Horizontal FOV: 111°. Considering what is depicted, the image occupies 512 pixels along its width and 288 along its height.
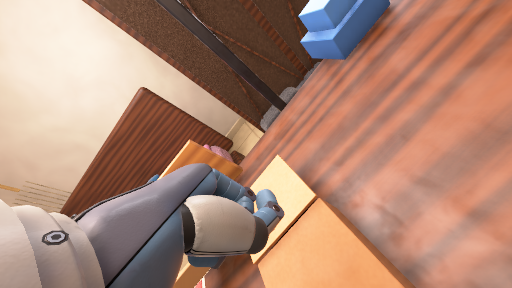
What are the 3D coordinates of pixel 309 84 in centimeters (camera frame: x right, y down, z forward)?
(13.4, -14.9, 44.9)

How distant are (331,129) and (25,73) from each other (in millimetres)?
2567

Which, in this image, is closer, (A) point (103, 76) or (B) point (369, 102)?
(B) point (369, 102)

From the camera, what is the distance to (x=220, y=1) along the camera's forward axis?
3.563ft

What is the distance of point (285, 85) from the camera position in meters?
1.47

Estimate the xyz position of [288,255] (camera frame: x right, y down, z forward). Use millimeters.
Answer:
(41, 140, 225)

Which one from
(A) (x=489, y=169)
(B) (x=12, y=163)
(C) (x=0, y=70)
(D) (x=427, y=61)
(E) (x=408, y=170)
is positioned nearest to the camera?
(A) (x=489, y=169)

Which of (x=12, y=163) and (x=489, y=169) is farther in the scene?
(x=12, y=163)

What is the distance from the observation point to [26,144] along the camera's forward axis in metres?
1.79

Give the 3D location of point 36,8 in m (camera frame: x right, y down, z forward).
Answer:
(-1.766, -1.090, 1.444)

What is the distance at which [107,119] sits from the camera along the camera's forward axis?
1.94 metres

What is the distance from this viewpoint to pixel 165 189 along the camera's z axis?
7.5 cm

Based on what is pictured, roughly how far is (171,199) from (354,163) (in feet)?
0.89

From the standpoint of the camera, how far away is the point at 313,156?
0.33m

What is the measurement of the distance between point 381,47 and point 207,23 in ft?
3.59

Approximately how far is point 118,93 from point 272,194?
2.33 m

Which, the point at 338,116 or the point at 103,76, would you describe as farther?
the point at 103,76

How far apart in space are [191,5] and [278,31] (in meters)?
0.58

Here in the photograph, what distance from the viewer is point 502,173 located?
0.547ft

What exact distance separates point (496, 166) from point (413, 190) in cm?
6.8

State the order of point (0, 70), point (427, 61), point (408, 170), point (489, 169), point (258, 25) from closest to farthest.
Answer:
point (489, 169)
point (408, 170)
point (427, 61)
point (258, 25)
point (0, 70)

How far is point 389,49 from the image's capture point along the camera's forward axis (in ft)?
1.07

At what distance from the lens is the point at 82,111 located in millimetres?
1830
